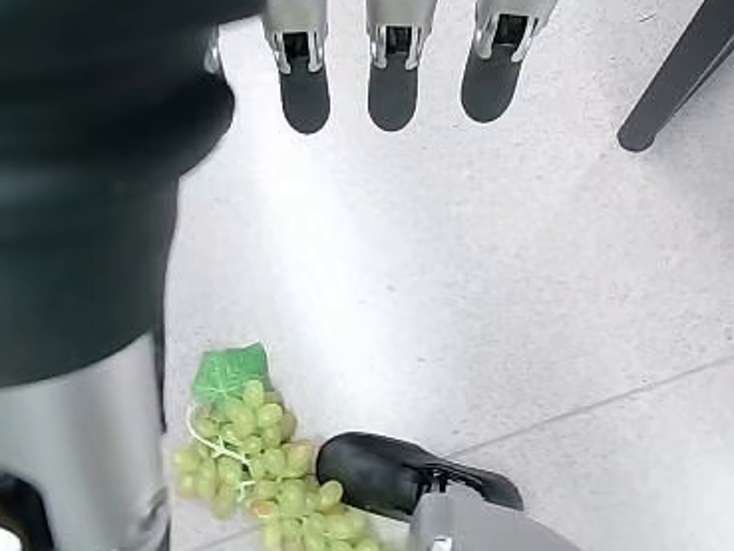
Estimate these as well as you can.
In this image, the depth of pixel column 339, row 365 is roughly 596 millimetres.
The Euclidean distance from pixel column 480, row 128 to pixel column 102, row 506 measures 607 millimetres.
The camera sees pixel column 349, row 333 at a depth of 603 millimetres.
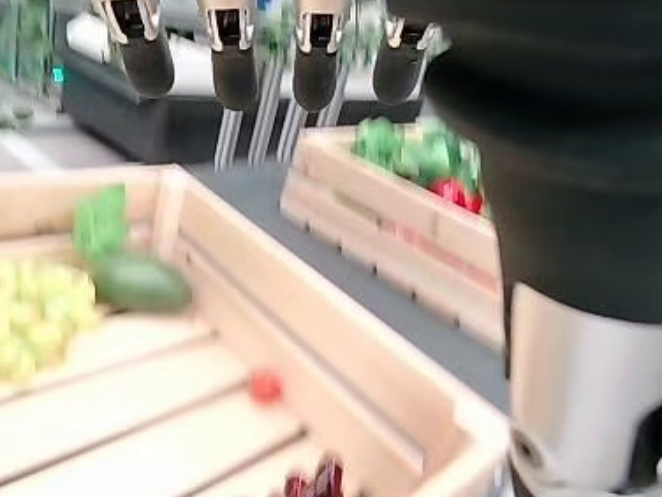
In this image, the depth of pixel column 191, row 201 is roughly 516 millimetres.
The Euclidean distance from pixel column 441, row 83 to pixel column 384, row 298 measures 573 millimetres.
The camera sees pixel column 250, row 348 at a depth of 472 millimetres.
